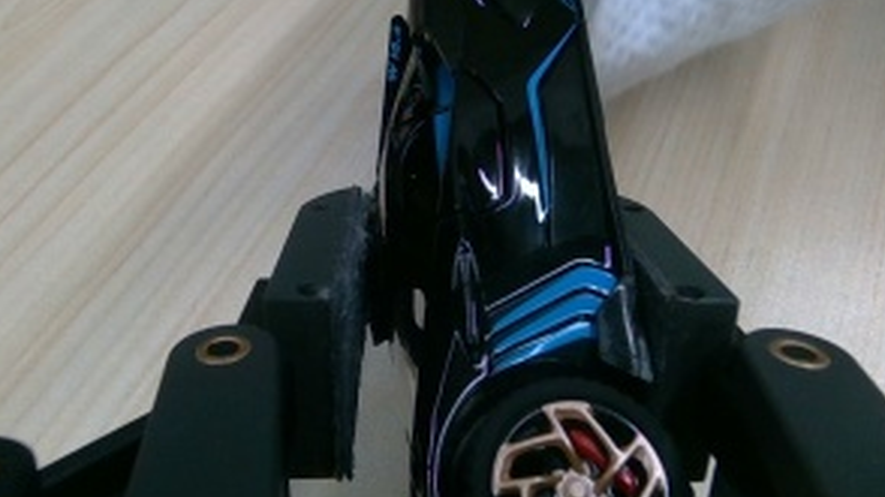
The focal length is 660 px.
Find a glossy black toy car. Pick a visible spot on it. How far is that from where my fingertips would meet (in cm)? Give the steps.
Where the fingertips would meet: at (468, 242), depth ≈ 11.4 cm
Glossy black toy car: at (546, 477), depth ≈ 6.5 cm
Forward = object depth − fingertip depth = 6.5 − 11.4 = -4.9 cm
Right of the fingertips ≈ 0.4 cm
Down from the fingertips ≈ 2.0 cm
Straight-line distance = √(forward² + right² + down²) = √((-4.9)² + 0.4² + 2.0²) = 5.3 cm
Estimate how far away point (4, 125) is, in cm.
19.4
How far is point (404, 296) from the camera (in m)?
0.09
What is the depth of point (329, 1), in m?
0.21
